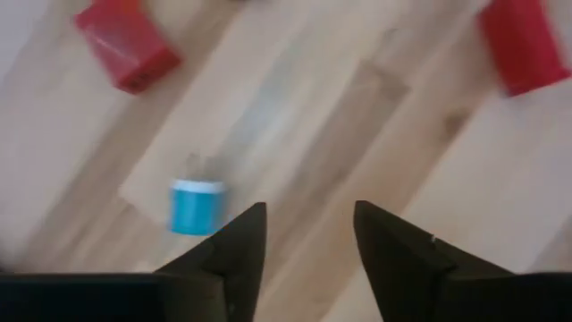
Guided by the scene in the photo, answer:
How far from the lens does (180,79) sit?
21.4 centimetres

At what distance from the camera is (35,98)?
22.3cm

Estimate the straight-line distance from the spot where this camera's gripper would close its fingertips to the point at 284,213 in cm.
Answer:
9.9

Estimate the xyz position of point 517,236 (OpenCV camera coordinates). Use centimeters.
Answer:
(15.6, 5.0, 19.4)

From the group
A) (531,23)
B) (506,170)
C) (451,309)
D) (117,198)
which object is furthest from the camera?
(117,198)

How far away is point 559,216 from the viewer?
0.192m

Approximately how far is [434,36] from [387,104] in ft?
0.188

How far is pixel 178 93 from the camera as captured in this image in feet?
0.701

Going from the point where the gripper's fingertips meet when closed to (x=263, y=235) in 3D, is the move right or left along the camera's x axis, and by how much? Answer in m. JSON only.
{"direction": "left", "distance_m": 0.018}

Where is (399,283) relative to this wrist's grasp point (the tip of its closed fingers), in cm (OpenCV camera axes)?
(1.8, 1.2, -3.6)

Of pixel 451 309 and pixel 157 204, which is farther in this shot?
pixel 157 204

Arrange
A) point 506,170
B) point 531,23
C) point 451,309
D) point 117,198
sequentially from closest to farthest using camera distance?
point 451,309 → point 531,23 → point 506,170 → point 117,198

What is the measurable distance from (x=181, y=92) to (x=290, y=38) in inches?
3.49

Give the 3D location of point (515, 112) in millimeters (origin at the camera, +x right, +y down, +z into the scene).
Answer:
(155, -35, 195)

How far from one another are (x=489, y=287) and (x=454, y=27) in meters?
0.208

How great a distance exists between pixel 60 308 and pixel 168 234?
7.55 inches

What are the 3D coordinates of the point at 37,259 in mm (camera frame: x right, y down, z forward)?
(-194, 75, 222)

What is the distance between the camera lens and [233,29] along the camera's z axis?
211 millimetres

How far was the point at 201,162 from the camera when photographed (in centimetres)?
21.2

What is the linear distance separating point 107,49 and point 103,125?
0.058 meters

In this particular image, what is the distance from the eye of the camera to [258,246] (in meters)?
0.086

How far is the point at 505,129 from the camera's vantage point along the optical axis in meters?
0.195

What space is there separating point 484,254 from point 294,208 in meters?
0.134

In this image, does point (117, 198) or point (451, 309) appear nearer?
point (451, 309)

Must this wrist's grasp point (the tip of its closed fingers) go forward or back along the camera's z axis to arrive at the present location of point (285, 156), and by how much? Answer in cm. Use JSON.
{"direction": "forward", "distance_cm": 9.7}

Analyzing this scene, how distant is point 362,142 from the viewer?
20.3cm

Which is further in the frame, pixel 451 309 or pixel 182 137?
pixel 182 137
